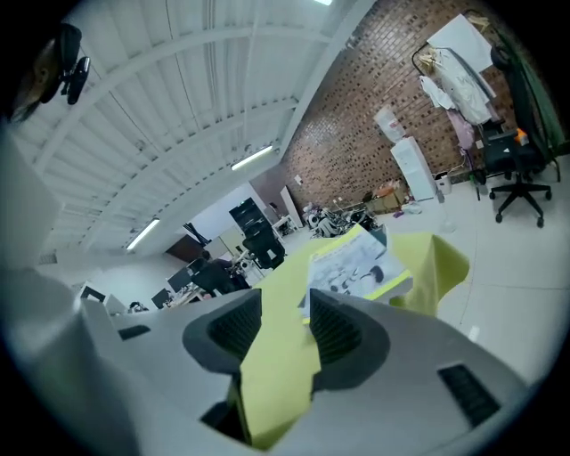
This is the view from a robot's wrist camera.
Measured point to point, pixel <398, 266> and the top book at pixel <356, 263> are 9 cm apart.
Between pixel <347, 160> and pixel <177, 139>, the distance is 311 cm.
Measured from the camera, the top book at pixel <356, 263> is 25 cm away.
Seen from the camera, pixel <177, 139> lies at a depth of 162 cm.
